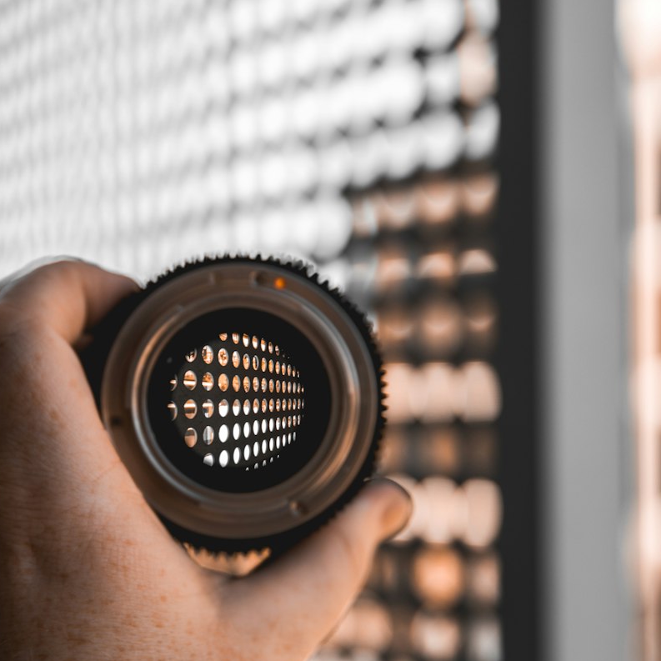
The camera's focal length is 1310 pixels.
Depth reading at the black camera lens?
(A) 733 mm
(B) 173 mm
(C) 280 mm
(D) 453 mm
C
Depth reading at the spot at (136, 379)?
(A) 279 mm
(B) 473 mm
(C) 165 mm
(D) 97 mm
A
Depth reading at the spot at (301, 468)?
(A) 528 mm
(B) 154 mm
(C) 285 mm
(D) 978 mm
C
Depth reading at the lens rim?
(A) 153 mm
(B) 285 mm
B
